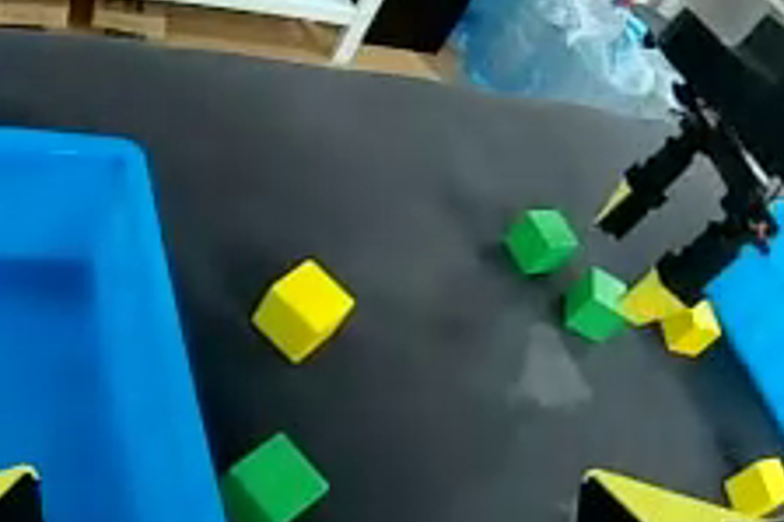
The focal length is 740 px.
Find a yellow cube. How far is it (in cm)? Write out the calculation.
Position in the image: (309, 303)
Endpoints: (271, 341), (335, 277)
Apparent size = √((335 − 271)² + (341 − 277)²) = 91 px
True size ≈ 4.2 cm
Depth = focal length × true size / apparent size = 740 × 4.2 / 91 = 34.2 cm
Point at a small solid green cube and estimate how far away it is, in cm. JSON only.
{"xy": [596, 299], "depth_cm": 42.1}
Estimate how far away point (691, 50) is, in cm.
32.8
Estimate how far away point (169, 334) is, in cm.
24.4
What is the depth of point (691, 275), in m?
0.349
